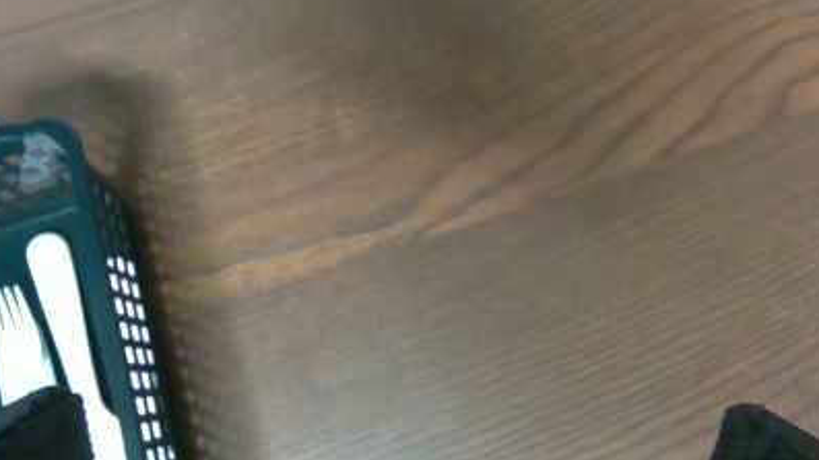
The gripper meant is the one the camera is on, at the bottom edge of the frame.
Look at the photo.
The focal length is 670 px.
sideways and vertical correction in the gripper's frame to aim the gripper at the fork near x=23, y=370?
204 millimeters left, 162 millimeters down
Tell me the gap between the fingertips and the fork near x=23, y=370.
340 millimeters
